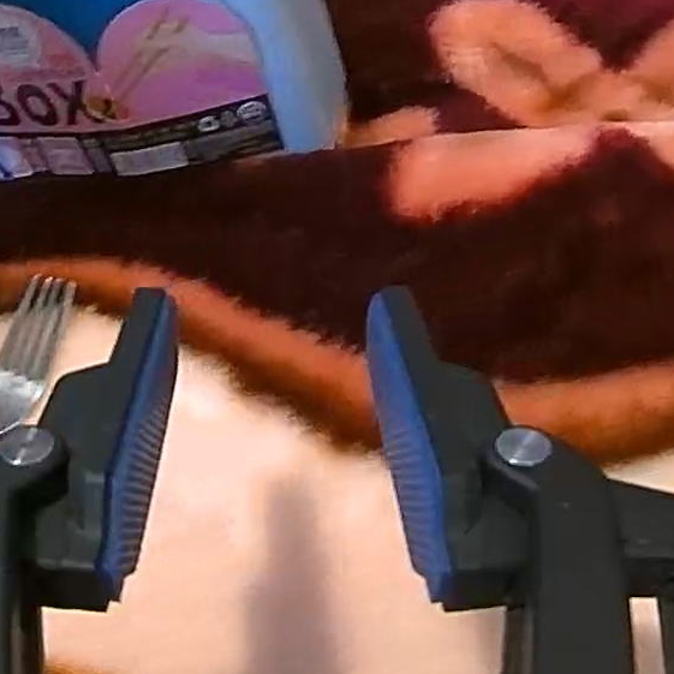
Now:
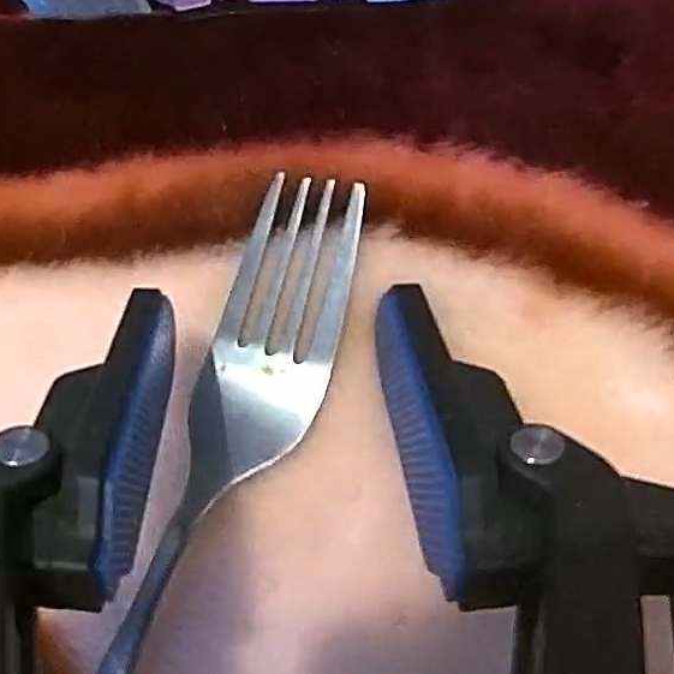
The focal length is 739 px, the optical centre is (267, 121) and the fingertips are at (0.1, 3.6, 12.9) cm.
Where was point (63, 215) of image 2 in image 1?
out of view
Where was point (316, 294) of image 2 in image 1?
[37, 345]
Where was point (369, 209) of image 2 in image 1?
[78, 298]
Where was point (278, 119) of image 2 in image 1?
[48, 246]
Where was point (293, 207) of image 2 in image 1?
[39, 296]
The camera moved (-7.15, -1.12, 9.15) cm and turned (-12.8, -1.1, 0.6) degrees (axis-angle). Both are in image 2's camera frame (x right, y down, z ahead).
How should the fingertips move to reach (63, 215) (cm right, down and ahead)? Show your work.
In image 1: out of view, so can't triangulate
Depth by eye ≈ 16.0 cm
Right of the camera ≈ -4.6 cm
Down from the camera ≈ 2.1 cm
Offset = (right, down, depth) − fingertips = (-4.6, 2.1, 16.0) − (0.1, 3.6, 12.9) = (-4.7, -1.5, 3.1) cm
If I closed now, would that point be between the fingertips? no
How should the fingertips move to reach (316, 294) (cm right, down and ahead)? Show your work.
In image 1: (37, 345)
Lens distortion: too large to triangulate
Depth by eye ≈ 12.8 cm
Right of the camera = (x − centre x) × depth ÷ focal length = (316 − 267) × 12.8 ÷ 739 = 0.8 cm
Down from the camera = (y − centre y) × depth ÷ focal length = (294 − 121) × 12.8 ÷ 739 = 3.0 cm
Offset = (right, down, depth) − fingertips = (0.8, 3.0, 12.8) − (0.1, 3.6, 12.9) = (0.7, -0.6, -0.1) cm
If I closed now, would that point be between the fingertips? yes
